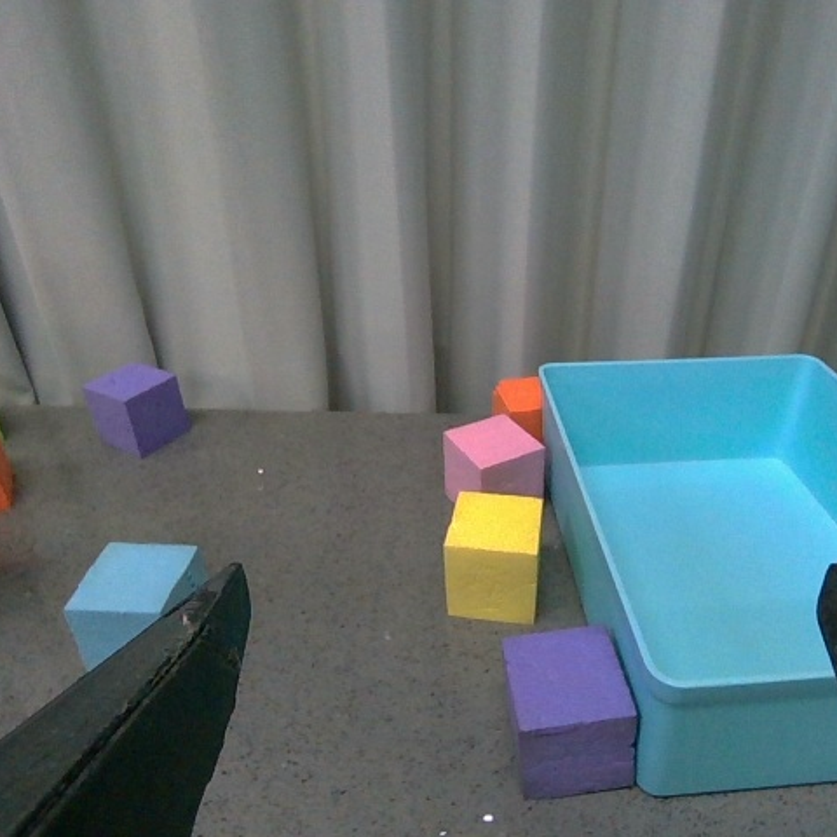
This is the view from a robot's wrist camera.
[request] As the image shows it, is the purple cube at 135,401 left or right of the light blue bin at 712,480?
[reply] left
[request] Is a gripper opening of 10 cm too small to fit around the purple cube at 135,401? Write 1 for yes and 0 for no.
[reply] 0
